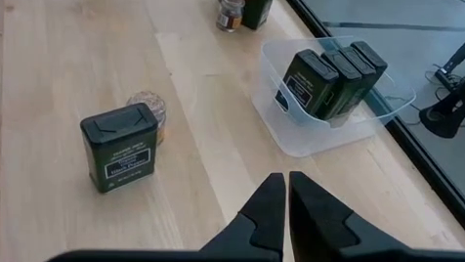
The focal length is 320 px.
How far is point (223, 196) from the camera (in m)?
0.342
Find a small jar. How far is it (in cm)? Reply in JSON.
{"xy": [232, 0], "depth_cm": 50.8}
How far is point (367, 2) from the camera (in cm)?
302.3
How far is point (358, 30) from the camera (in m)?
2.595
